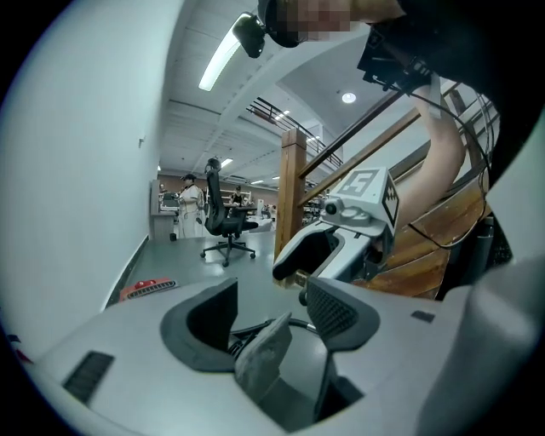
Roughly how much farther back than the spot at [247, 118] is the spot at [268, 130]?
45 cm

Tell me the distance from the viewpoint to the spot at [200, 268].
114 cm

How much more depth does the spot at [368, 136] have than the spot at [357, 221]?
142 cm

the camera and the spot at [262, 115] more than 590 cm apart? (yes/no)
No

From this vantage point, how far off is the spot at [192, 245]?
175 cm

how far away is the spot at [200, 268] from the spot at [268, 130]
332 cm

